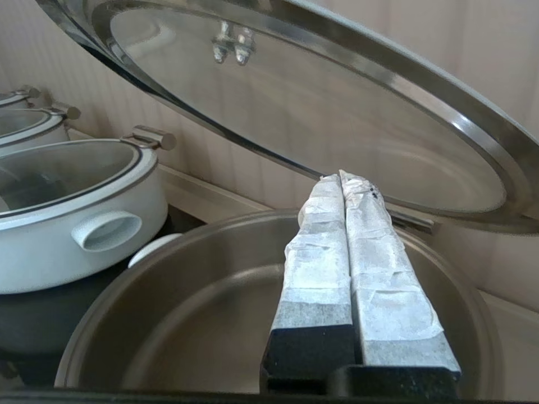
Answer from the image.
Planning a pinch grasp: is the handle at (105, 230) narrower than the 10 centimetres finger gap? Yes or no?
Yes
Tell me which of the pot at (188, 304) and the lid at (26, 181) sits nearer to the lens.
The pot
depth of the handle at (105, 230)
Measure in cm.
47.9 centimetres
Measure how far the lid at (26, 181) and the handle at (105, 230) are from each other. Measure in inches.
10.5 inches
